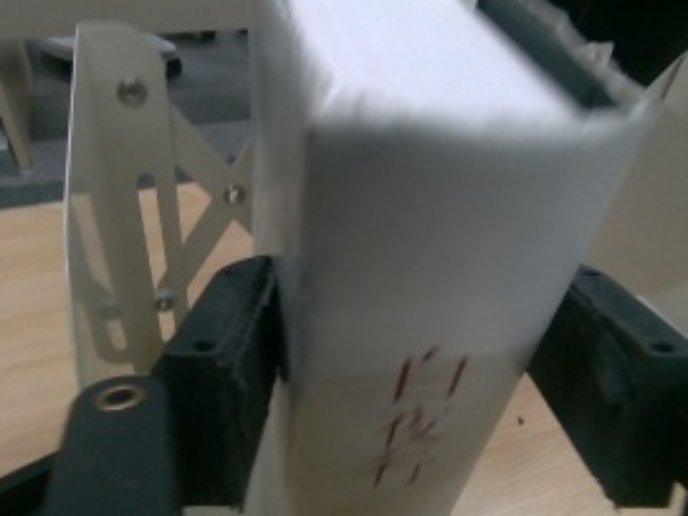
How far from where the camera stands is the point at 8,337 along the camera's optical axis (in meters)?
0.283

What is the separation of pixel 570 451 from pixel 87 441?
0.861 ft

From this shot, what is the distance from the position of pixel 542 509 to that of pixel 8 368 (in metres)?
0.263

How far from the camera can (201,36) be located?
2.143m

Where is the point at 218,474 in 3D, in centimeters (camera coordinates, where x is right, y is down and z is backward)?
(-1.7, 2.9, -7.2)

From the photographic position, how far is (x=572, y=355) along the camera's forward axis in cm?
8.4

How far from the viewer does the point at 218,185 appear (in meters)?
0.218

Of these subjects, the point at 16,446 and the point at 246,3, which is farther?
the point at 246,3

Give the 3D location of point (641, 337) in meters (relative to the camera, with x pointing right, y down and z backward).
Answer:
(0.039, 0.010, -0.071)

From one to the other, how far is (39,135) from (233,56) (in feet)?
2.713

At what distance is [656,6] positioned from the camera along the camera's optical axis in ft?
4.065

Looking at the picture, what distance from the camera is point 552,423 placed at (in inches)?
10.94

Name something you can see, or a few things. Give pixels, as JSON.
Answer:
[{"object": "book", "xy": [418, 218]}]

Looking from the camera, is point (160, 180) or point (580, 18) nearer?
point (160, 180)

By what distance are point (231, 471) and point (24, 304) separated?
0.279m

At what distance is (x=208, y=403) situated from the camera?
69 millimetres

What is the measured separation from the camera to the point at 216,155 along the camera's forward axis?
0.693 feet

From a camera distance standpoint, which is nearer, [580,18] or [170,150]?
[170,150]
